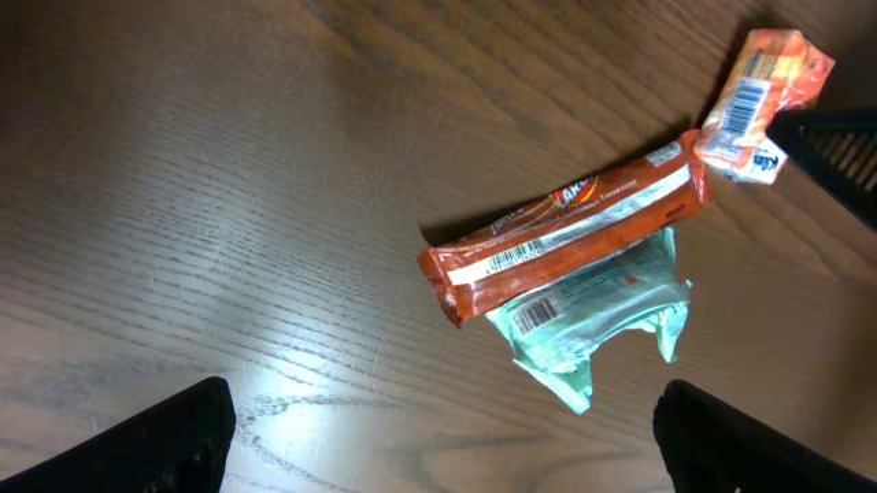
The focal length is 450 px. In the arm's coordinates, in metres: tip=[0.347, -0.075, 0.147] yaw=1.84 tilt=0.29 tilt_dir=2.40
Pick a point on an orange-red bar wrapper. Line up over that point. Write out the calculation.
Orange-red bar wrapper: pixel (617, 206)
Spot straight below the gripper: (368, 225)
Gap right in the picture ≈ 0.134 m
Gap up in the picture ≈ 0.011 m
Picture right, in the arm's axes = (cos(yaw), sin(yaw)) = (cos(1.84), sin(1.84)) = (-0.266, 0.964)
Picture up, in the arm's axes = (-sin(yaw), cos(yaw)) = (-0.964, -0.266)
Move = gap right × picture right + gap up × picture up = 0.134 × (-0.266, 0.964) + 0.011 × (-0.964, -0.266) = (-0.046, 0.126) m
Goal = tip + move = (0.347, -0.075) + (-0.046, 0.126) = (0.301, 0.051) m
Length of the move = √((-0.046)² + 0.126²) = 0.134 m
Lined up before moving (within 0.02 m)? 0.134 ≥ 0.02, so no
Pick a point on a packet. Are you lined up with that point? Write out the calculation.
Packet: pixel (622, 295)
Spot straight below the gripper: (368, 225)
Gap right in the picture ≈ 0.134 m
Gap up in the picture ≈ -0.036 m
Picture right, in the arm's axes = (cos(yaw), sin(yaw)) = (cos(1.84), sin(1.84)) = (-0.266, 0.964)
Picture up, in the arm's axes = (-sin(yaw), cos(yaw)) = (-0.964, -0.266)
Move = gap right × picture right + gap up × picture up = 0.134 × (-0.266, 0.964) + (-0.036) × (-0.964, -0.266) = (-0.001, 0.139) m
Goal = tip + move = (0.347, -0.075) + (-0.001, 0.139) = (0.346, 0.064) m
Length of the move = √((-0.001)² + 0.139²) = 0.139 m
Lined up (within 0.02 m)? 0.139 ≥ 0.02, so no
